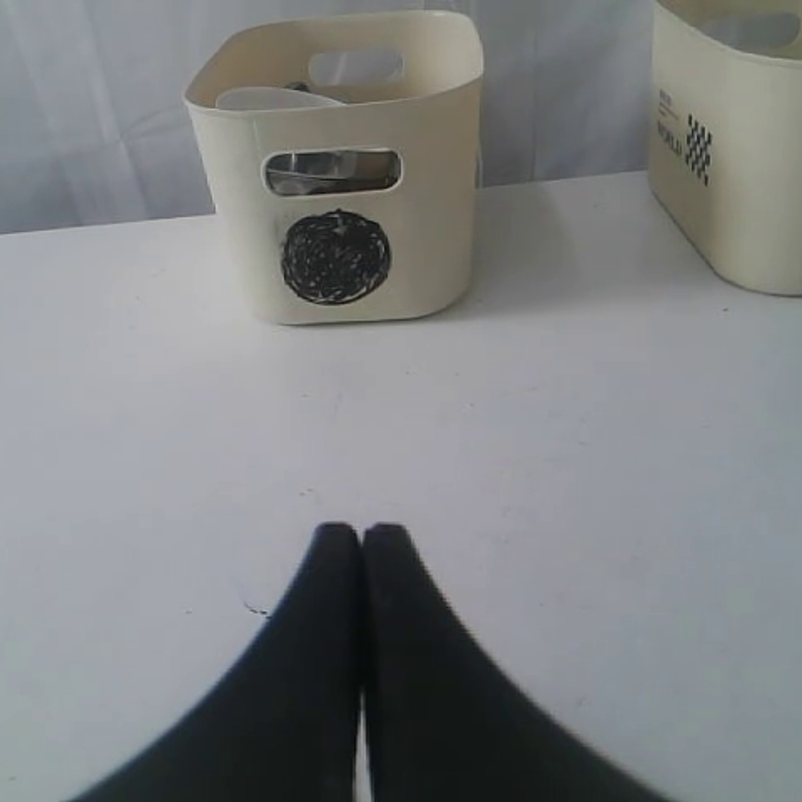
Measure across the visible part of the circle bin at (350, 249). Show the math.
Actual size ≈ 15.6 cm
Opposite edges: (208, 175), (477, 161)
Size in the image = √((477 - 208)² + (175 - 161)²) = 269 px
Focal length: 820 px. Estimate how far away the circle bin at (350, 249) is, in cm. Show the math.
Depth = focal length × actual size / size in the image = 820 × 15.6 / 269 = 47.6 cm
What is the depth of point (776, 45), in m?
0.640
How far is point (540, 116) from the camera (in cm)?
74.7
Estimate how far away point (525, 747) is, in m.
0.066
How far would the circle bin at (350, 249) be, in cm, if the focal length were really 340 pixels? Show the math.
Depth = focal length × actual size / size in the image = 340 × 15.6 / 269 = 19.7 cm
